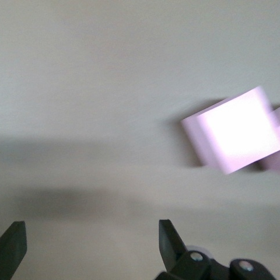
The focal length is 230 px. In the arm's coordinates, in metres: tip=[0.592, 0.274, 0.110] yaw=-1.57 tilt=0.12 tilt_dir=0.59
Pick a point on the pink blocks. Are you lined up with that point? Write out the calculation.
Pink blocks: at (238, 130)
Spot straight below the gripper: (104, 188)
Error right in the image ≈ 0.132 m
Error up in the image ≈ 0.066 m
Image right, in the arm's axes = (cos(yaw), sin(yaw)) = (cos(-1.57), sin(-1.57)) = (0.001, -1.000)
Image up, in the arm's axes = (-sin(yaw), cos(yaw)) = (1.000, 0.001)
Move = error right * image right + error up * image up = 0.132 * (0.001, -1.000) + 0.066 * (1.000, 0.001) = (0.066, -0.132) m
Goal = tip + move = (0.592, 0.274) + (0.066, -0.132) = (0.658, 0.142) m
Length of the move = sqrt(0.066^2 + (-0.132)^2) = 0.148 m
Lined up (within 0.02 m)? 0.148 >= 0.02, so no
